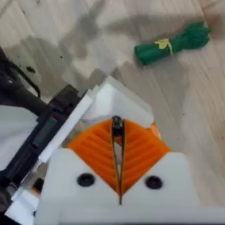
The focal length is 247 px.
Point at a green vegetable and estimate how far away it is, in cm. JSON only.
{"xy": [171, 44], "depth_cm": 33.4}
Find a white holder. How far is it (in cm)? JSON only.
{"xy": [121, 100], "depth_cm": 20.0}
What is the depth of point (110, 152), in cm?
15.8
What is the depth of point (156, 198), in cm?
12.0
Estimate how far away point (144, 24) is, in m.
0.350
